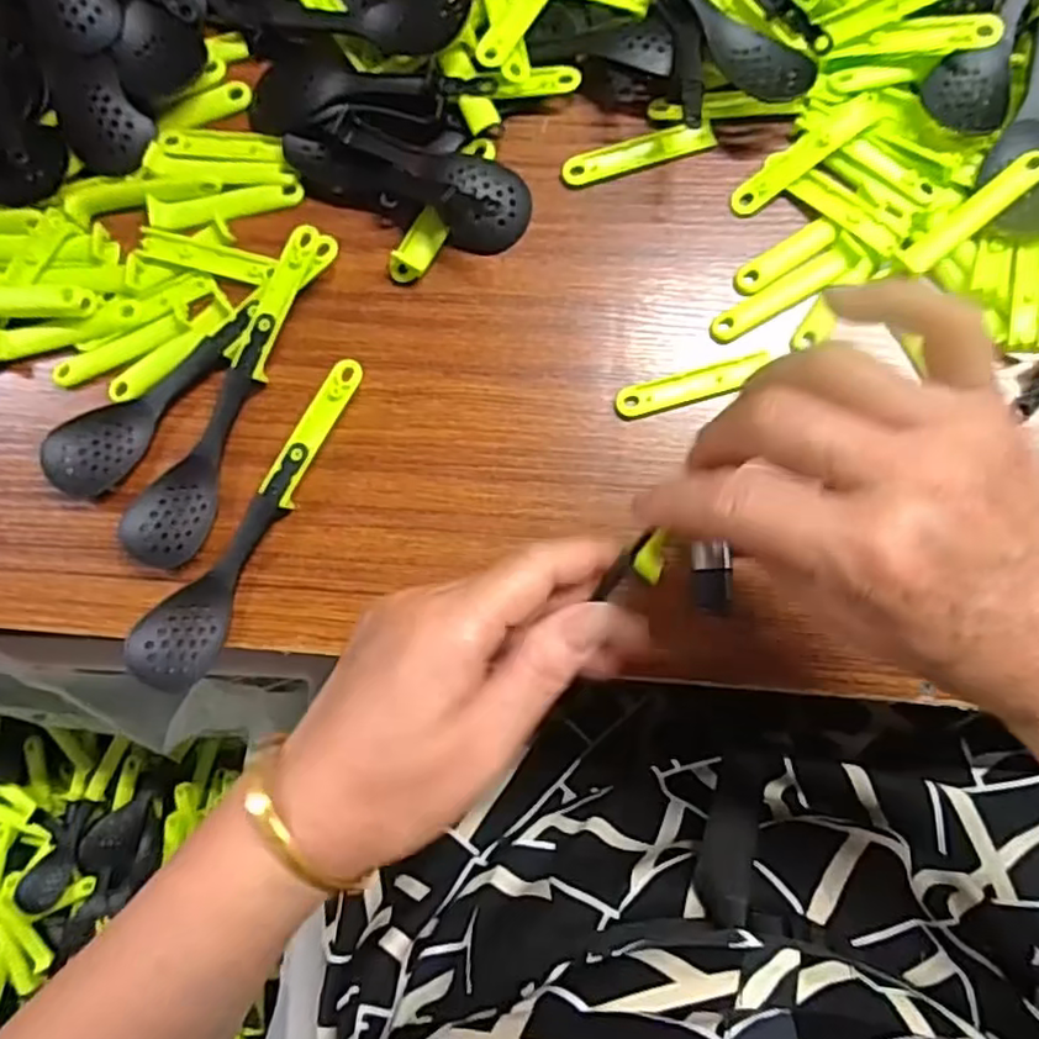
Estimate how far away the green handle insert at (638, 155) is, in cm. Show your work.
Edge pixels: (560, 176), (713, 130)
Actual size across the line of sight ~ 8.0 cm
Size in the image = sqrt((713 - 560)**2 + (176 - 130)**2) = 160 px
Focal length ~ 780 px
Distance = focal length * actual size / size in the image = 780 * 8.0 / 160 = 39.0 cm
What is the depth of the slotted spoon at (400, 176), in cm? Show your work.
Edge pixels: (285, 134), (530, 223)
Actual size across the line of sight ~ 12.6 cm
Size in the image = sqrt((530 - 285)**2 + (223 - 134)**2) = 261 px
Distance = focal length * actual size / size in the image = 780 * 12.6 / 261 = 37.7 cm
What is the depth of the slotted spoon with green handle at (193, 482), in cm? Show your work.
Edge pixels: (335, 241), (142, 564)
Actual size across the line of sight ~ 18.3 cm
Size in the image = sqrt((335 - 142)**2 + (564 - 241)**2) = 376 px
Distance = focal length * actual size / size in the image = 780 * 18.3 / 376 = 38.0 cm
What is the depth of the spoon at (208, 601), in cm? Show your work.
Edge pixels: (362, 372), (131, 674)
Actual size across the line of sight ~ 18.3 cm
Size in the image = sqrt((362 - 131)**2 + (674 - 372)**2) = 380 px
Distance = focal length * actual size / size in the image = 780 * 18.3 / 380 = 37.6 cm
